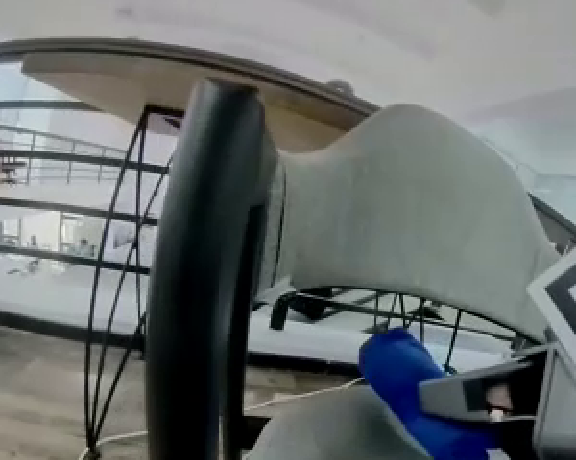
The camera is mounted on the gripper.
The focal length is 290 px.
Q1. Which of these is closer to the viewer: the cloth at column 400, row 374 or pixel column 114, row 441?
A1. cloth at column 400, row 374

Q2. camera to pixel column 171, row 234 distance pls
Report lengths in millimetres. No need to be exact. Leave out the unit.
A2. 79

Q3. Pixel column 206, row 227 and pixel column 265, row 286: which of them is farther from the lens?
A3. pixel column 265, row 286

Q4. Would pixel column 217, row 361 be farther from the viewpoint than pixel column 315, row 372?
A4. Nope

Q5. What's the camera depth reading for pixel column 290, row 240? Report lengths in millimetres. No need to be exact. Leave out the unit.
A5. 239

